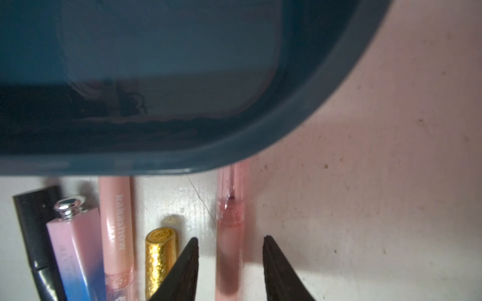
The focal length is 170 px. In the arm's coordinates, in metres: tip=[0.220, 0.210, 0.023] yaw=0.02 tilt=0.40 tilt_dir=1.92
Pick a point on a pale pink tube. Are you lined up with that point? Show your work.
Pale pink tube: at (114, 186)
Spot straight below the gripper: (238, 237)
Gap right in the image ≈ -0.077 m
Gap up in the image ≈ 0.028 m
Image right, in the arm's axes = (cos(yaw), sin(yaw)) = (cos(0.02), sin(0.02)) = (1.000, 0.020)
Image up, in the arm's axes = (-sin(yaw), cos(yaw)) = (-0.020, 1.000)
Move = gap right × image right + gap up × image up = -0.077 × (1.000, 0.020) + 0.028 × (-0.020, 1.000) = (-0.078, 0.026) m
Target = tip + move = (0.220, 0.210) + (-0.078, 0.026) = (0.142, 0.236) m
Length of the move = √((-0.078)² + 0.026²) = 0.082 m
Lined up (within 0.02 m)? 0.082 ≥ 0.02, so no
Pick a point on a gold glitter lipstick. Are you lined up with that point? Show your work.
Gold glitter lipstick: at (161, 238)
Spot straight below the gripper: (238, 237)
Gap right in the image ≈ -0.048 m
Gap up in the image ≈ -0.003 m
Image right, in the arm's axes = (cos(yaw), sin(yaw)) = (cos(0.02), sin(0.02)) = (1.000, 0.020)
Image up, in the arm's axes = (-sin(yaw), cos(yaw)) = (-0.020, 1.000)
Move = gap right × image right + gap up × image up = -0.048 × (1.000, 0.020) + (-0.003) × (-0.020, 1.000) = (-0.048, -0.004) m
Target = tip + move = (0.220, 0.210) + (-0.048, -0.004) = (0.172, 0.206) m
Length of the move = √((-0.048)² + (-0.004)²) = 0.048 m
Lined up (within 0.02 m)? 0.048 ≥ 0.02, so no
